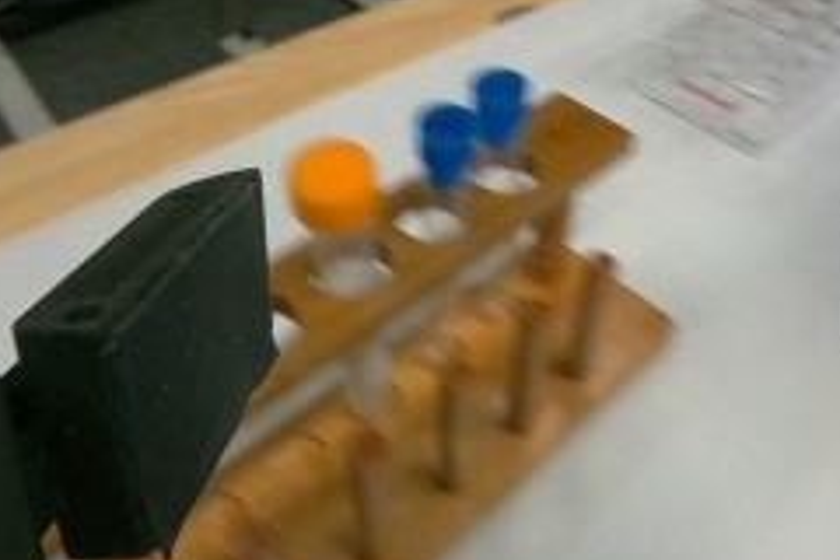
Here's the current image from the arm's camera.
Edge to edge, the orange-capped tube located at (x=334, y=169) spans 0.6in.
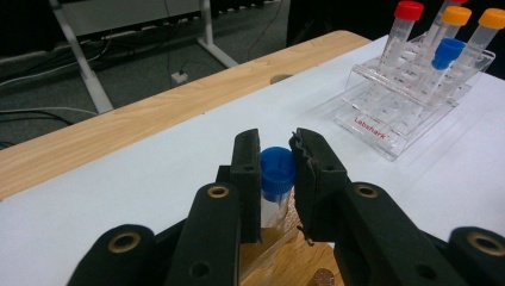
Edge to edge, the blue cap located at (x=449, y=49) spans 0.6in.
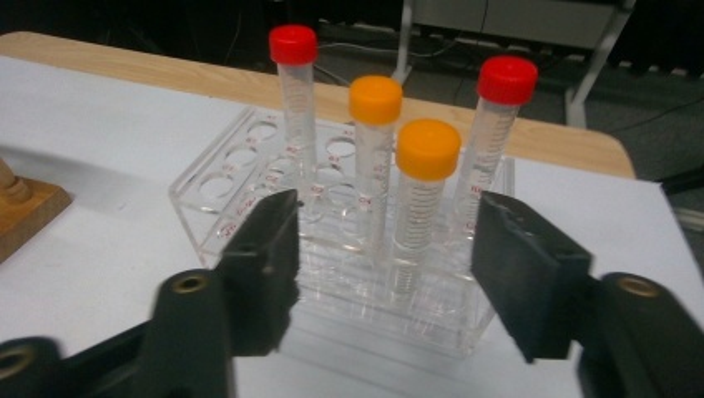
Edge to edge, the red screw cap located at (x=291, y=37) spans 0.8in.
